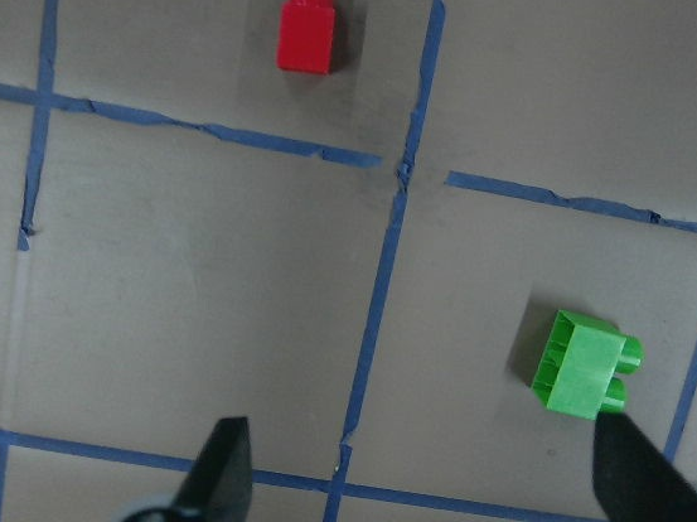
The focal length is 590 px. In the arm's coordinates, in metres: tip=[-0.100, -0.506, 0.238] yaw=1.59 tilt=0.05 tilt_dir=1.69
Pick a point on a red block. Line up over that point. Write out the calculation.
Red block: pixel (306, 17)
Where the gripper would land: (375, 266)
Offset right in the picture: about -0.039 m
Offset up in the picture: about 0.158 m
Picture right, in the arm's axes = (cos(yaw), sin(yaw)) = (cos(1.59), sin(1.59)) = (-0.019, 1.000)
Picture up, in the arm's axes = (-sin(yaw), cos(yaw)) = (-1.000, -0.019)
Move = offset right * picture right + offset up * picture up = -0.039 * (-0.019, 1.000) + 0.158 * (-1.000, -0.019) = (-0.157, -0.042) m
New position = tip + move = (-0.100, -0.506) + (-0.157, -0.042) = (-0.257, -0.548) m
Distance to move = sqrt((-0.157)^2 + (-0.042)^2) = 0.163 m
Lined up before moving (within 0.02 m)? 0.163 >= 0.02, so no
